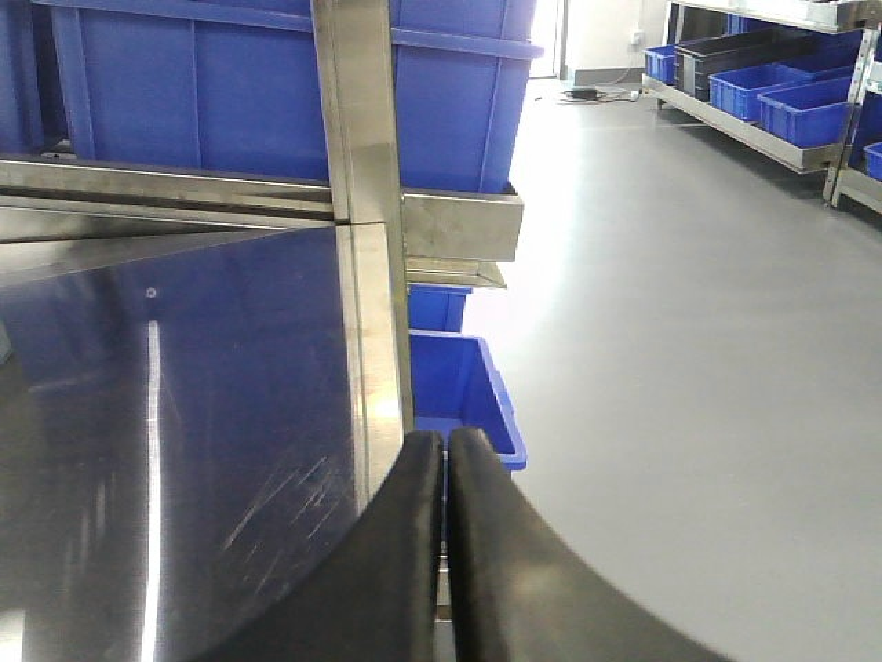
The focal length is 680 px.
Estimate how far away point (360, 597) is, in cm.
6.9
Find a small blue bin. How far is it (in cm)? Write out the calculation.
Location: (806, 116)
Edges: (761, 123), (846, 109)
Size in the image = √((846 - 761)² + (123 - 109)²) = 86 px
Physical size ≈ 35.9 cm
Depth = focal length · physical size / size in the image = 680 · 35.9 / 86 = 283.9 cm
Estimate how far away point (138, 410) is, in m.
0.39
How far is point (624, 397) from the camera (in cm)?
170.3
